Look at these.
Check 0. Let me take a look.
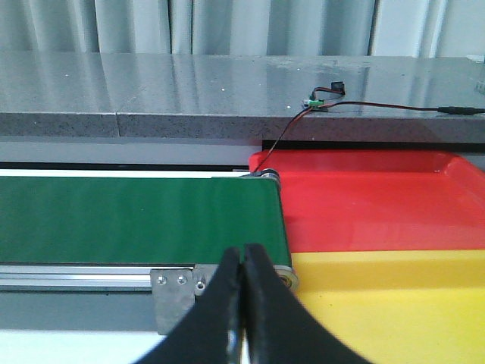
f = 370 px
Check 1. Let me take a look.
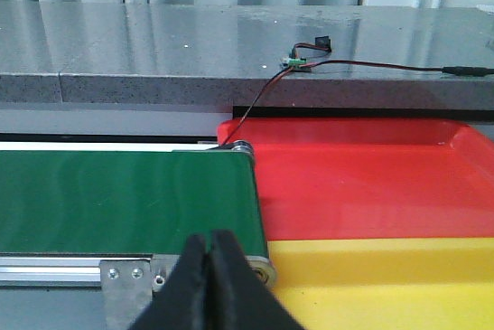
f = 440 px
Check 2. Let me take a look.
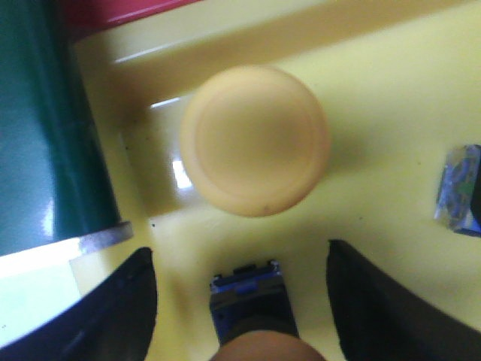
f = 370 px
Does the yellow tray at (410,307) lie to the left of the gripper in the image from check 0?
No
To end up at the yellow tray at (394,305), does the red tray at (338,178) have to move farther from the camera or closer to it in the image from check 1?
Closer
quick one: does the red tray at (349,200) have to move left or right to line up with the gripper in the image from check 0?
Left
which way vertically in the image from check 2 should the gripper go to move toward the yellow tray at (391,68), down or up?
Up
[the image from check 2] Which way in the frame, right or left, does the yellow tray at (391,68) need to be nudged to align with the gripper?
Left
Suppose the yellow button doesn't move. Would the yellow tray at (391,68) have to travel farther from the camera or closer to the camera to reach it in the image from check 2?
Closer
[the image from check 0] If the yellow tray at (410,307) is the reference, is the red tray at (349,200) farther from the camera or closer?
Farther
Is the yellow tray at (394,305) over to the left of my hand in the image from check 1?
No
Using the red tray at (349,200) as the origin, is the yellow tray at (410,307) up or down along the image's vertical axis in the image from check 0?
Down
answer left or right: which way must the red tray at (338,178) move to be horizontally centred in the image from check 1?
Left
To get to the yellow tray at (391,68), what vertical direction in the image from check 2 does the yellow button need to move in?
Up
